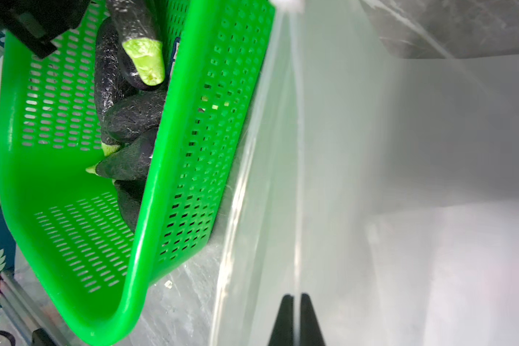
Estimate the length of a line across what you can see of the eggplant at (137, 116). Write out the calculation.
Real span: about 3.9 cm
Opposite edges: (126, 97), (146, 130)
Span in pixels = sqrt((146 - 126)^2 + (130 - 97)^2) = 39 px
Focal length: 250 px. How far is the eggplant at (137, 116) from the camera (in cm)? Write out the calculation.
Depth = focal length * real span / span in pixels = 250 * 3.9 / 39 = 25.0 cm
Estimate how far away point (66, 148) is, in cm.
29.5
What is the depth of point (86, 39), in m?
0.28
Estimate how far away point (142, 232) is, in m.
0.15
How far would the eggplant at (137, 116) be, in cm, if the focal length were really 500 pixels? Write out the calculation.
Depth = focal length * real span / span in pixels = 500 * 3.9 / 39 = 50.0 cm
